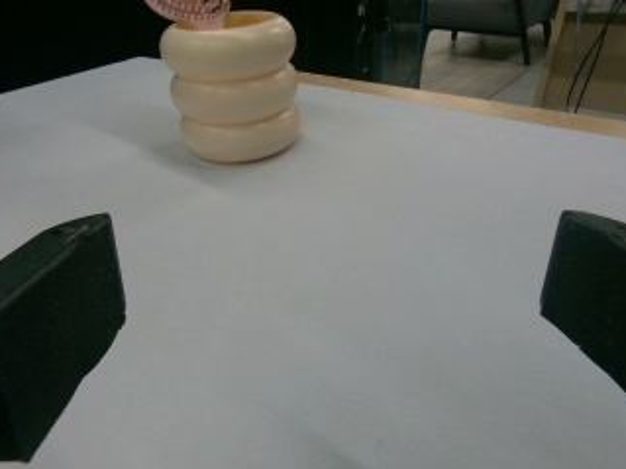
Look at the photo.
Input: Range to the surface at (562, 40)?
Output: I'd estimate 1310 mm.
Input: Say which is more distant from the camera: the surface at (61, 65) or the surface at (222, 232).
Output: The surface at (61, 65).
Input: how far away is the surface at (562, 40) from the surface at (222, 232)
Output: About 1449 mm, straight-line.
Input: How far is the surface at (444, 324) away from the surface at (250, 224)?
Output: It's about 133 mm.
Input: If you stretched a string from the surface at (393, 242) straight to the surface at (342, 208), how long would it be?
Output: The distance is about 47 mm.
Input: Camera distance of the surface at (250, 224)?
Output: 271 mm.
